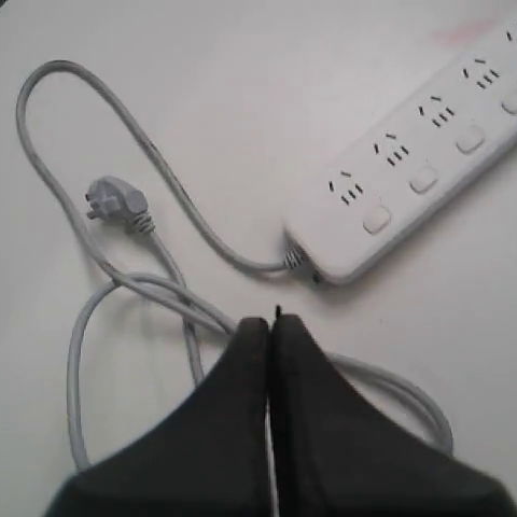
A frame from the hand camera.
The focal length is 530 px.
Depth estimate for the strip @ (441, 140), please.
36.8 cm
which direction should the robot hand go, and how much, to face the strip @ (441, 140) straight on
11.9 cm to the right / 0.4 cm up
